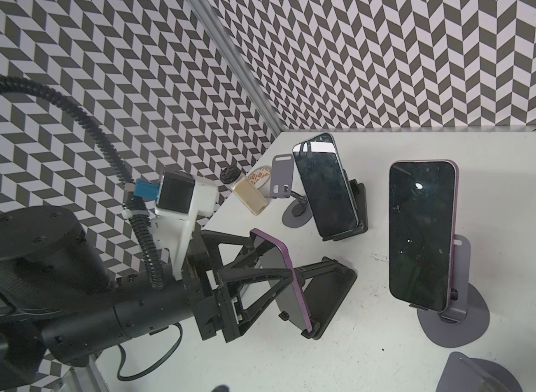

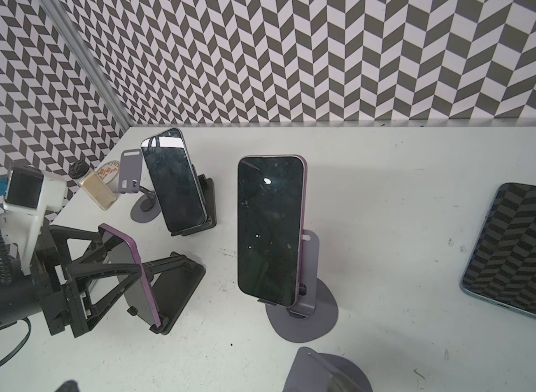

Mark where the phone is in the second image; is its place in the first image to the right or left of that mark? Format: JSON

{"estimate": "right"}

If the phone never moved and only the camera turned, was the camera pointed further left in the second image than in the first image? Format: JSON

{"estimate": "no"}

